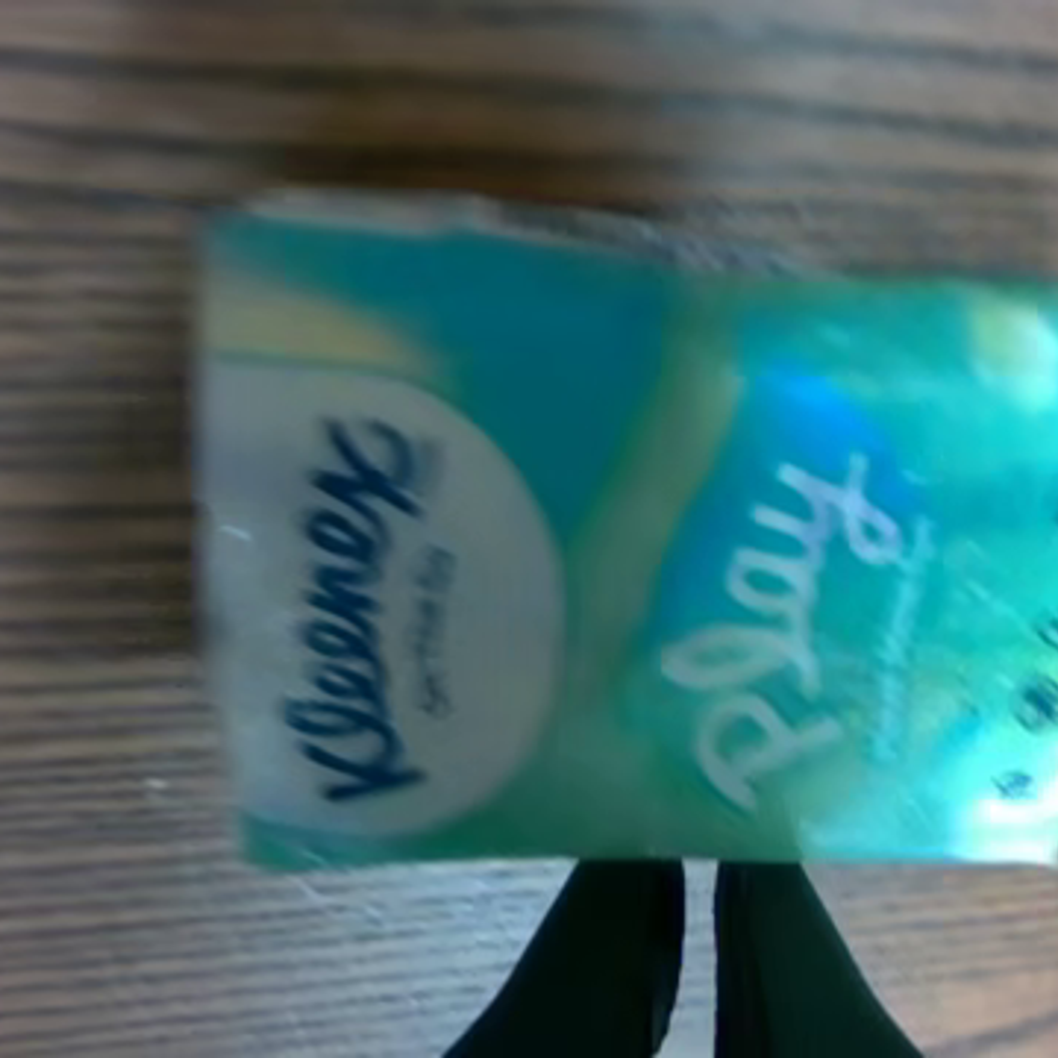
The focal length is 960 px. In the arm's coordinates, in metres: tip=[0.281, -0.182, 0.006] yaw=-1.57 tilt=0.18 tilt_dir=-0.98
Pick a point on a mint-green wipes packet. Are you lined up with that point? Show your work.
Mint-green wipes packet: at (683, 515)
Spot straight below the gripper: (635, 772)
Offset right in the image: about 0.000 m
Offset up in the image: about 0.042 m
Image right, in the arm's axes = (cos(yaw), sin(yaw)) = (cos(-1.57), sin(-1.57)) = (0.001, -1.000)
Image up, in the arm's axes = (-sin(yaw), cos(yaw)) = (1.000, 0.001)
Move = offset right * image right + offset up * image up = 0.000 * (0.001, -1.000) + 0.042 * (1.000, 0.001) = (0.042, 0.000) m
Goal = tip + move = (0.281, -0.182) + (0.042, 0.000) = (0.323, -0.182) m
Length of the move = sqrt(0.042^2 + 0.000^2) = 0.042 m
Lined up (within 0.02 m)? 0.042 >= 0.02, so no
